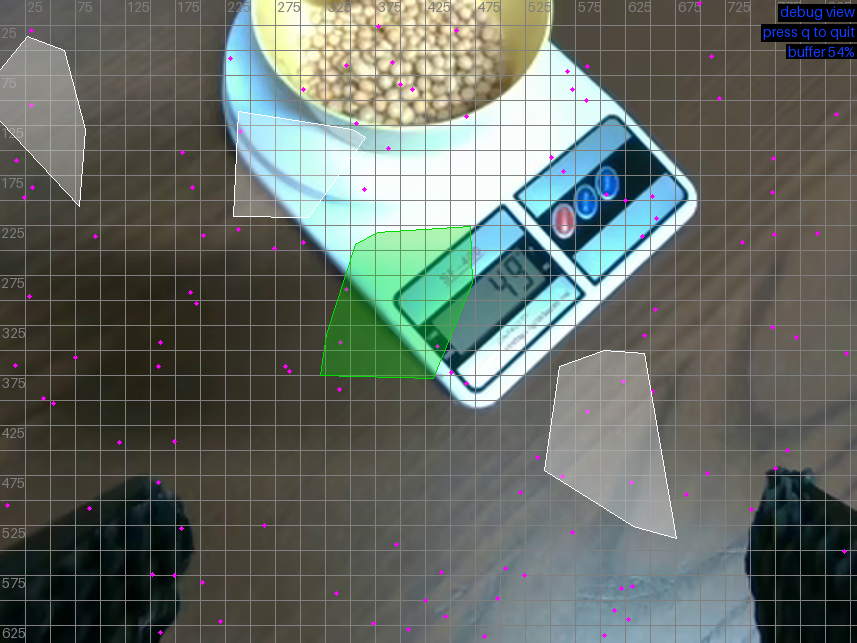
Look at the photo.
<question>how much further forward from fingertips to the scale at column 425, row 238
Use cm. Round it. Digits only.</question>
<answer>22</answer>
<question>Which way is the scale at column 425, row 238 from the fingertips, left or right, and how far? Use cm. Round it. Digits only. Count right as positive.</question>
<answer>-2</answer>
